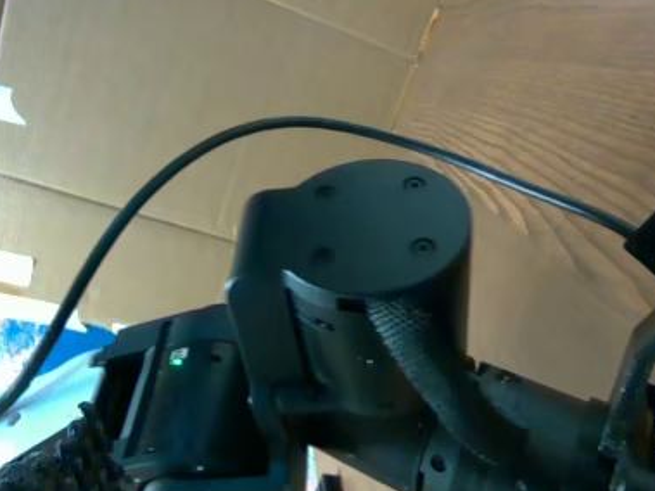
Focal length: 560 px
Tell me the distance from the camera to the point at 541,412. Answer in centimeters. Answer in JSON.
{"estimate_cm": 17.7}

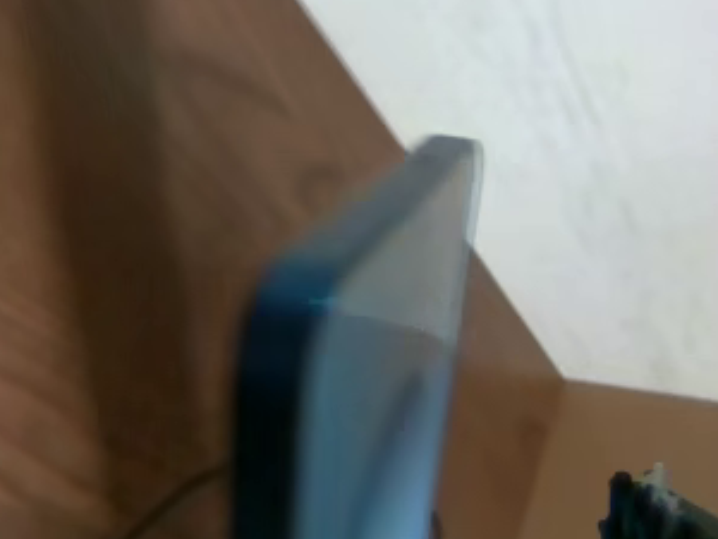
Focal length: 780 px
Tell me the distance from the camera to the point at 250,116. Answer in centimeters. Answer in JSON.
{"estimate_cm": 48.4}

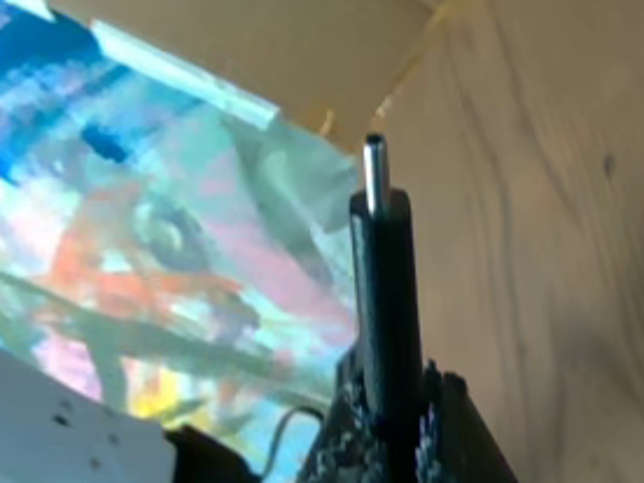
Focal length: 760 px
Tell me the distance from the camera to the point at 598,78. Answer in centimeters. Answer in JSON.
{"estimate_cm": 48.4}

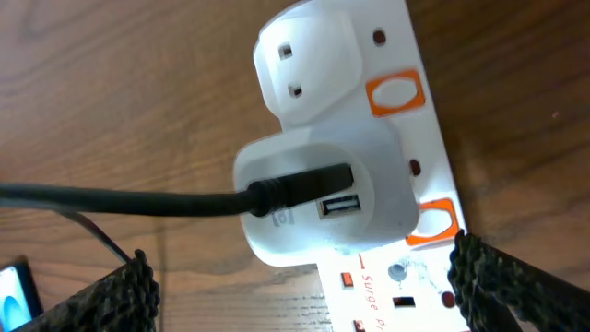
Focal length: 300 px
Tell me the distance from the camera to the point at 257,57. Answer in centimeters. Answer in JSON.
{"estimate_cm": 13.8}

